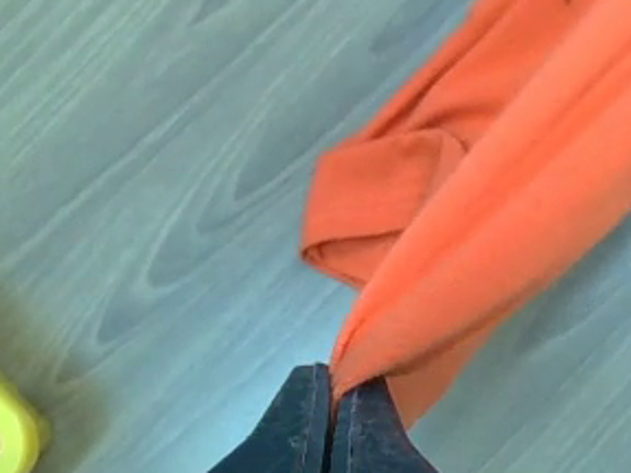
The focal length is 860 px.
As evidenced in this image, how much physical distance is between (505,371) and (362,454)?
297 millimetres

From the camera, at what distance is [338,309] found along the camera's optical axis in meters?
0.40

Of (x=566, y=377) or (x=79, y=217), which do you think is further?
(x=79, y=217)

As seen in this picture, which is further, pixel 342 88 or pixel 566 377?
pixel 342 88

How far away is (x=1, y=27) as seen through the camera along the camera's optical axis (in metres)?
0.43

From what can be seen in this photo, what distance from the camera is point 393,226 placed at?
38.1cm

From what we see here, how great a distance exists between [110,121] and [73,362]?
0.380 feet

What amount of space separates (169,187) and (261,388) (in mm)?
105

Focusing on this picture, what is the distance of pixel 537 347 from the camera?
1.253 feet

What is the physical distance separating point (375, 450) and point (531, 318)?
0.30 metres

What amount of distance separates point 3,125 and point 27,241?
0.06 m

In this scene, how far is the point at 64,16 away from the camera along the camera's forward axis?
0.43 metres

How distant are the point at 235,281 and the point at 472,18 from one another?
16.3 centimetres

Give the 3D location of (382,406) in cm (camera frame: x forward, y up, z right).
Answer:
(11.8, -2.4, 0.9)

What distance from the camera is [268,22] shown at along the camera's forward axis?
0.42 m

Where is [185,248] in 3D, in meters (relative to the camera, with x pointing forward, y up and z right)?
(0.407, -0.006, -0.060)

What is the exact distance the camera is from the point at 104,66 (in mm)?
426

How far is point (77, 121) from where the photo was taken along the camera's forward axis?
42.3 centimetres

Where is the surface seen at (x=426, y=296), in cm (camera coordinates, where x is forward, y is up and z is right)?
(14.0, -1.0, 1.8)

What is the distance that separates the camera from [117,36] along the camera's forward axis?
0.43 metres

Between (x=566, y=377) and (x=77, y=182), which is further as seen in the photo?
(x=77, y=182)
